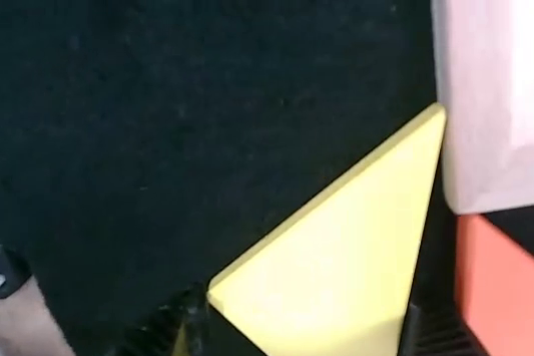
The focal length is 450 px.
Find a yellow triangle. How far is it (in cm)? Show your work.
Pixel: (316, 295)
Opposite edges: (255, 245), (412, 278)
Size in the image = √((412 − 255)² + (278 − 245)²) = 160 px
Physical size ≈ 3.9 cm
Depth = focal length × physical size ÷ size in the image = 450 × 3.9 ÷ 160 = 11.0 cm
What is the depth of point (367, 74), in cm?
8.9
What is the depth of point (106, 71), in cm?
9.3
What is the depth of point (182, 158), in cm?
9.9
